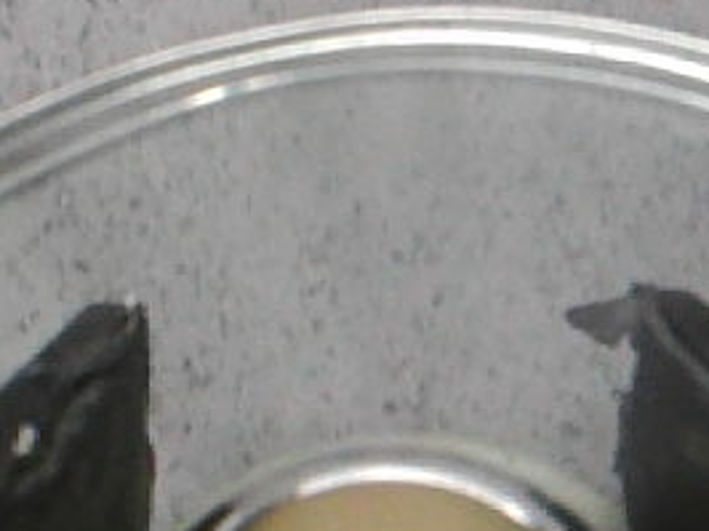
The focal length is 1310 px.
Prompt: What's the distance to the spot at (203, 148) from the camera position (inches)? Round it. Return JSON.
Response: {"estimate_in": 9}

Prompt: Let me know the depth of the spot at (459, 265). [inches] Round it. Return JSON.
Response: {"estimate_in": 8}

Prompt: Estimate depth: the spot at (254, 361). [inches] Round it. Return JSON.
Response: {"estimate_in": 8}

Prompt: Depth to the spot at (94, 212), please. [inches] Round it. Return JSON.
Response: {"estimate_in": 8}

